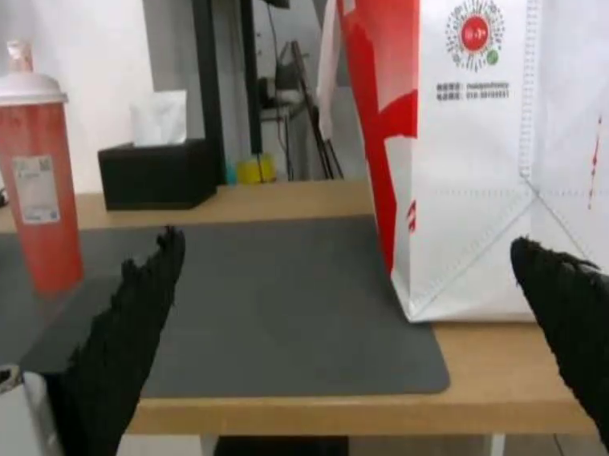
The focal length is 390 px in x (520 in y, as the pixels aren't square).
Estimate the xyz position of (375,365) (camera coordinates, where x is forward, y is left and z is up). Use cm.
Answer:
(33.2, -6.1, -9.0)

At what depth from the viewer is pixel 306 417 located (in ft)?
0.998

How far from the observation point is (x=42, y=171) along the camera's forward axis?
463 mm

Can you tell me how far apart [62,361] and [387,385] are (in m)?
0.274

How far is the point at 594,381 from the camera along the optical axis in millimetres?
88

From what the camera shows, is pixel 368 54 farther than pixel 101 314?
Yes

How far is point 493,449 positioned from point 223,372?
972 mm

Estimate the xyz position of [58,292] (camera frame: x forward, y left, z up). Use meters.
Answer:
(0.497, 0.311, -0.062)

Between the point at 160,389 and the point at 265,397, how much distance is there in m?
0.093

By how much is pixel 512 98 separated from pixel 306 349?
24.2 cm

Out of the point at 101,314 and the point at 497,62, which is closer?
the point at 101,314

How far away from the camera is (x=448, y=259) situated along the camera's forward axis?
1.163 feet

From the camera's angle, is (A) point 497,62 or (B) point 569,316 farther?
(A) point 497,62

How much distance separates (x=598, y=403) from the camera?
0.087m

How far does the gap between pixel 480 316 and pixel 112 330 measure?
349mm

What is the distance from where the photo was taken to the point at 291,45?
8.847 ft

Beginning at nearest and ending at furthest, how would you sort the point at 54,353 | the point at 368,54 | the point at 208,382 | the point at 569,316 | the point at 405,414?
the point at 54,353
the point at 569,316
the point at 405,414
the point at 208,382
the point at 368,54

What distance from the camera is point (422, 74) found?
336 mm

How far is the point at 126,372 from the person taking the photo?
89mm

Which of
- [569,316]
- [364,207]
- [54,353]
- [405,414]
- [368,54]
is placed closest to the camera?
[54,353]

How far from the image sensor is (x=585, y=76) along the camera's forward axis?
30.8cm

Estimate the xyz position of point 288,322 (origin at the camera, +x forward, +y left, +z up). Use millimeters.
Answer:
(404, 16, -74)

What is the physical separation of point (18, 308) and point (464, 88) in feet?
1.745
